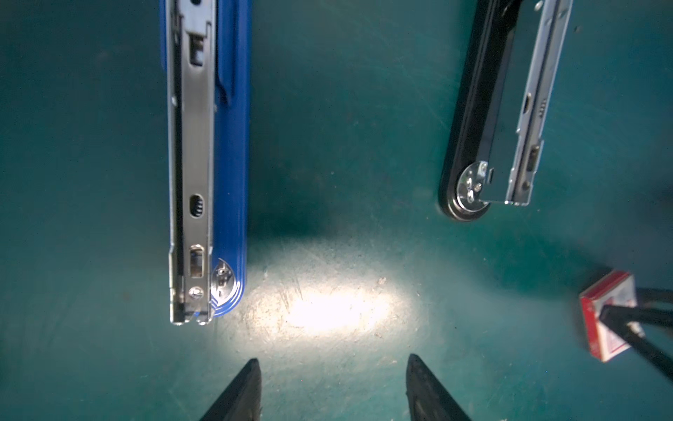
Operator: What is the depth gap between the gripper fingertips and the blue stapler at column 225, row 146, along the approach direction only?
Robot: Close to 0.057 m.
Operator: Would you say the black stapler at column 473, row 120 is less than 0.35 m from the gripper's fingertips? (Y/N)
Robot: Y
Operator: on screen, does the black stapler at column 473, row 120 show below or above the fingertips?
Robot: The black stapler at column 473, row 120 appears above the fingertips in the picture.
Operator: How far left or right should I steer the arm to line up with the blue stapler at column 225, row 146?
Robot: Should be 0.051 m to the left.
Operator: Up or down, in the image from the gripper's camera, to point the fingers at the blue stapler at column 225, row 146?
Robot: Up, in its own frame.
